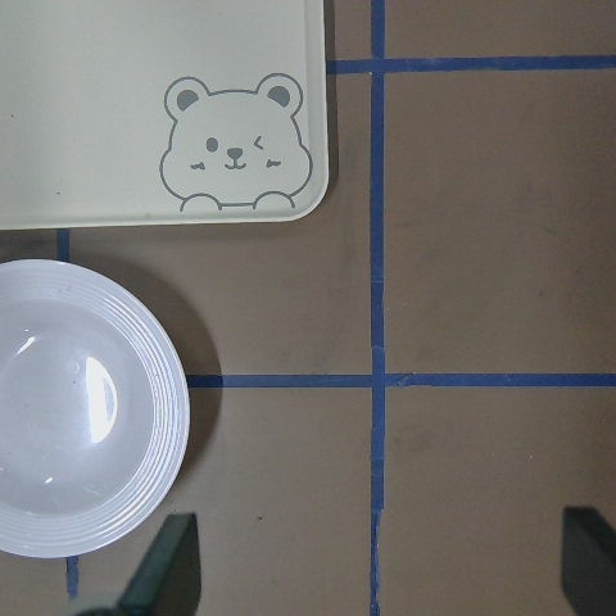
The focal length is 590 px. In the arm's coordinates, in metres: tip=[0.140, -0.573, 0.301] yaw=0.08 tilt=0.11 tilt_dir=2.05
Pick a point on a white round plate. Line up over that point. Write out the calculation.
White round plate: pixel (54, 403)
Where the gripper would land: (366, 384)
Error right in the picture ≈ -0.244 m
Error up in the picture ≈ -0.011 m
Picture right, in the arm's axes = (cos(yaw), sin(yaw)) = (cos(0.08), sin(0.08)) = (0.997, 0.080)
Picture up, in the arm's axes = (-sin(yaw), cos(yaw)) = (-0.080, 0.997)
Move = error right × picture right + error up × picture up = -0.244 × (0.997, 0.080) + (-0.011) × (-0.080, 0.997) = (-0.242, -0.030) m
Target = tip + move = (0.140, -0.573) + (-0.242, -0.030) = (-0.102, -0.603) m
Length of the move = √((-0.242)² + (-0.030)²) = 0.244 m
Lined up to begin with (within 0.02 m)? 0.244 ≥ 0.02, so no
